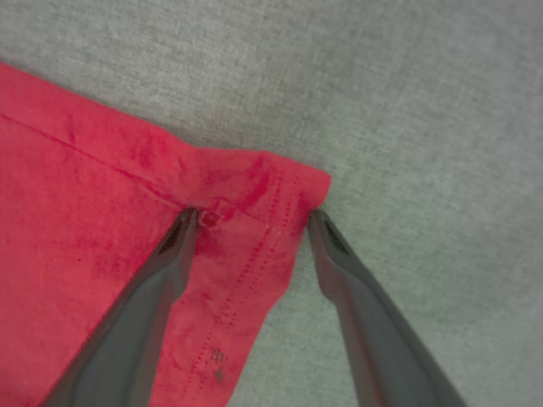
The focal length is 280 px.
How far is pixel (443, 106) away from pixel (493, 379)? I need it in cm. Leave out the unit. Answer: 13.5
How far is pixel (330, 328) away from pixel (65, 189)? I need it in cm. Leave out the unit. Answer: 11.4
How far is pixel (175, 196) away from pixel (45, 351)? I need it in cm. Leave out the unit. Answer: 8.9
